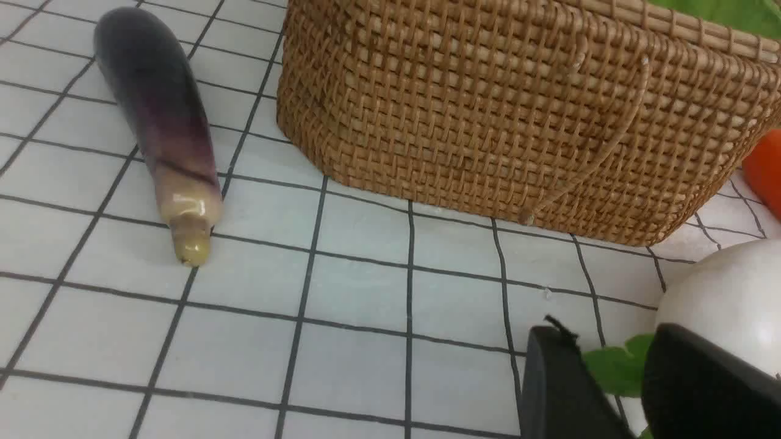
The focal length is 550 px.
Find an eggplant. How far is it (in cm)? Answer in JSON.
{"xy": [158, 121], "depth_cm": 25.8}
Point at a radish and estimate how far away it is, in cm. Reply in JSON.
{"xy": [726, 299], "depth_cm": 24.1}
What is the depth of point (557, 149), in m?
0.26
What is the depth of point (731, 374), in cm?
9.5
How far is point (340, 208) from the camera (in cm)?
28.2
